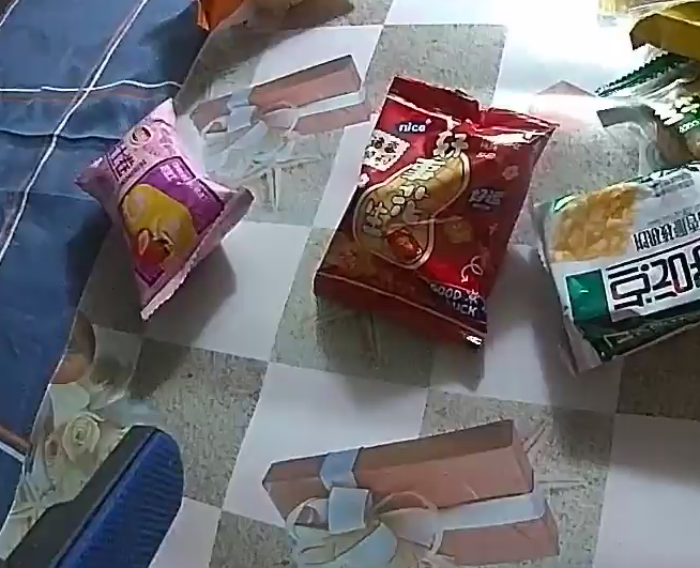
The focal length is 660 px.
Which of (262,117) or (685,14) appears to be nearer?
(685,14)

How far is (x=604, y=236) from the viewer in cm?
20.8

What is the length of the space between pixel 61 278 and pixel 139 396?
92mm

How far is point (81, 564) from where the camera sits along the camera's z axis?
0.264 ft

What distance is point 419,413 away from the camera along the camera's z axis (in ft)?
0.759

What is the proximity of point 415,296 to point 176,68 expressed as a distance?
0.751 feet

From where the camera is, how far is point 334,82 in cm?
32.0

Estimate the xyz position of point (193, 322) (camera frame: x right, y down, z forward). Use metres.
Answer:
(-0.069, 0.017, 0.282)

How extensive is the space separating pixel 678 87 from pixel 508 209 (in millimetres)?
88

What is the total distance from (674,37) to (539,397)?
15.6 centimetres

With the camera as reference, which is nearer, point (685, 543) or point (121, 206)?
point (685, 543)

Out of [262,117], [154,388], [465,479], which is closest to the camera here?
[465,479]

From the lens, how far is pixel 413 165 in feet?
0.787

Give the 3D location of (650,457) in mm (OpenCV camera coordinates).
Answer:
(97, 59, 196)

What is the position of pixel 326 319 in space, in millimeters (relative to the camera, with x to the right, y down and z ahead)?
(-9, 14, 261)

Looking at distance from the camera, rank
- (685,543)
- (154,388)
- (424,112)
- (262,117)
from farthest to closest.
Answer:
(262,117) > (154,388) > (424,112) > (685,543)

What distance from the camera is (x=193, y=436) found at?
0.841ft

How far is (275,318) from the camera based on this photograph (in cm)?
26.9

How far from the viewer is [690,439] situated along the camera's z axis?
0.193 metres

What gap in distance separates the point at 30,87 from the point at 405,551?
40.6 centimetres

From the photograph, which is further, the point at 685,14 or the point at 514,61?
the point at 514,61

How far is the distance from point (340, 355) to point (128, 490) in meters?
0.157

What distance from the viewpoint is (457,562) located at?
0.659 ft
